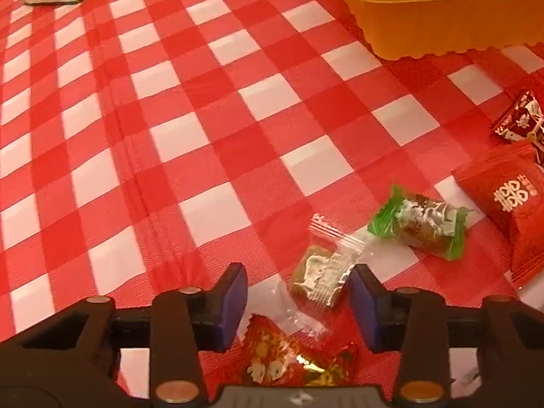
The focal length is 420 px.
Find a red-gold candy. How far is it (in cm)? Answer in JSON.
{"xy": [294, 362], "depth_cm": 13.9}
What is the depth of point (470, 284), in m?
0.167
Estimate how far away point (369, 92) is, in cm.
23.2
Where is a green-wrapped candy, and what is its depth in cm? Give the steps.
Pixel: (420, 223)
Opposite edges: (413, 247), (428, 197)
Apparent size = √((428 − 413)² + (247 − 197)²) = 52 px
True size ≈ 2.3 cm
Distance = focal length × true size ÷ apparent size = 420 × 2.3 ÷ 52 = 18.6 cm
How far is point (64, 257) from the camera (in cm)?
18.8
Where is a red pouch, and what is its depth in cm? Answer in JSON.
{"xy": [521, 214], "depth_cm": 15.9}
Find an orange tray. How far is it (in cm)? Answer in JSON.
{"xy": [479, 23], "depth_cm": 21.5}
